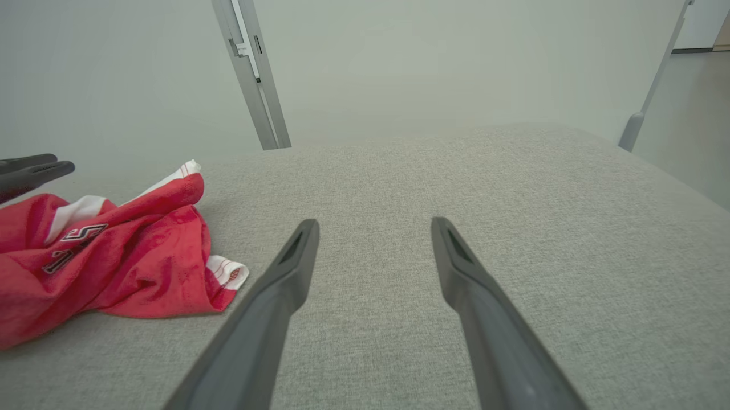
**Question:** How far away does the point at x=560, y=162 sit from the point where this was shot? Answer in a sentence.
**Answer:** The depth of the point at x=560, y=162 is 314mm.

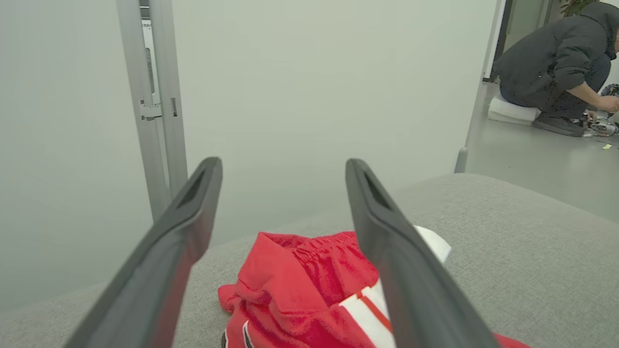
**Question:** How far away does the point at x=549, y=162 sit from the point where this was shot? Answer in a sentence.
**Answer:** The depth of the point at x=549, y=162 is 1849mm.

